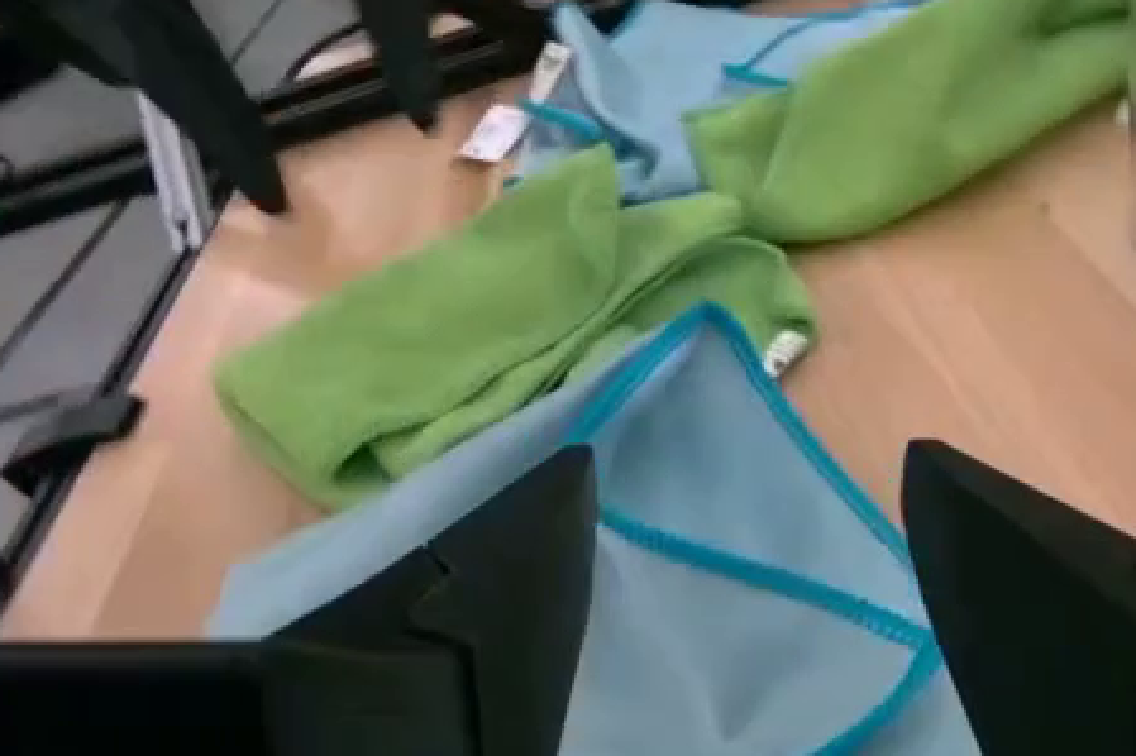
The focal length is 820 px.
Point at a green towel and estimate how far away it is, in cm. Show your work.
Position in the image: (454, 332)
Opposite edges: (232, 415), (742, 226)
Span in pixels = √((742 − 232)² + (415 − 226)²) = 544 px
Physical span ≈ 21.1 cm
Distance = focal length × physical span ÷ span in pixels = 820 × 21.1 ÷ 544 = 31.8 cm
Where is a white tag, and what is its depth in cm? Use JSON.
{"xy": [504, 120], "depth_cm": 48.7}
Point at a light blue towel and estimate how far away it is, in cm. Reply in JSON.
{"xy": [757, 676], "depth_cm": 20.8}
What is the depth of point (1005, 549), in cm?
7.8
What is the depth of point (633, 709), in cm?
21.0
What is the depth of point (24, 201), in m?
0.571
